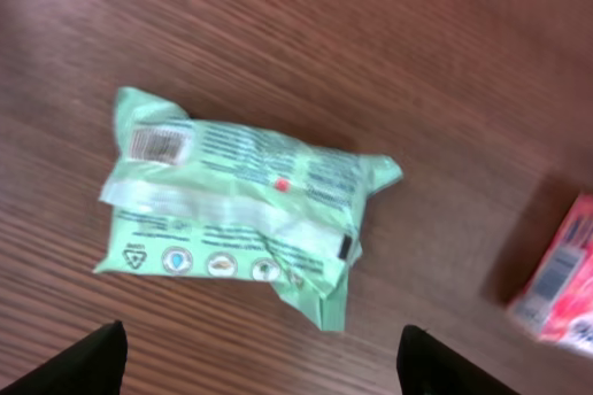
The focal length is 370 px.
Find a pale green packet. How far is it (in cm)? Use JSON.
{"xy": [238, 200], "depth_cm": 15.1}
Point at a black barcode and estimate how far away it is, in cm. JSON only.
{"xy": [557, 271], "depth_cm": 18.0}
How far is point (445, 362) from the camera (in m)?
0.072
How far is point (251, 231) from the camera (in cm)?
15.6
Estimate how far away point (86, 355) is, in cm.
7.4
